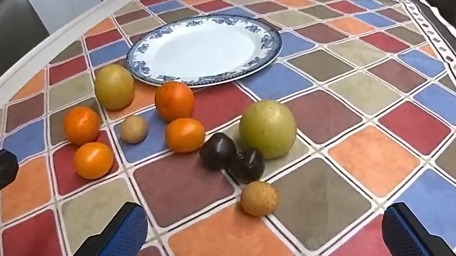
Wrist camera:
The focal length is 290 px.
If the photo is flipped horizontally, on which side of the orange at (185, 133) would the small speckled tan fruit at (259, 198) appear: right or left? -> left
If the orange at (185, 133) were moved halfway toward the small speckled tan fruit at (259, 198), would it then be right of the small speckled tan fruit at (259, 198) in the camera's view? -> no
